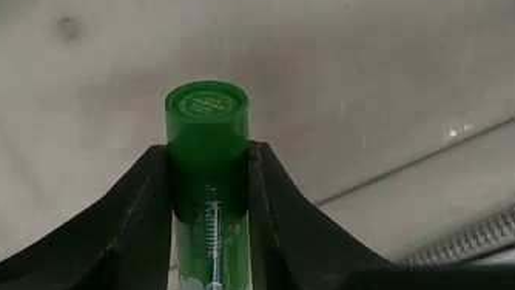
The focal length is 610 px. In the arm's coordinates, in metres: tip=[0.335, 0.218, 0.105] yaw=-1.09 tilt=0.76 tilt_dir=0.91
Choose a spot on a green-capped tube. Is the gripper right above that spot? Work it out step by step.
Green-capped tube: pixel (208, 213)
Where the gripper would land: (211, 157)
Error right in the picture ~ 0.003 m
Error up in the picture ~ -0.012 m
Picture right, in the arm's axes = (cos(yaw), sin(yaw)) = (cos(-1.09), sin(-1.09)) = (0.462, -0.887)
Picture up, in the arm's axes = (-sin(yaw), cos(yaw)) = (0.887, 0.462)
Move = error right * picture right + error up * picture up = 0.003 * (0.462, -0.887) + (-0.012) * (0.887, 0.462) = (-0.009, -0.008) m
Goal = tip + move = (0.335, 0.218) + (-0.009, -0.008) = (0.326, 0.210) m
Distance to move = sqrt((-0.009)**2 + (-0.008)**2) = 0.012 m
Lined up (within 0.02 m)? 0.012 < 0.02, so yes
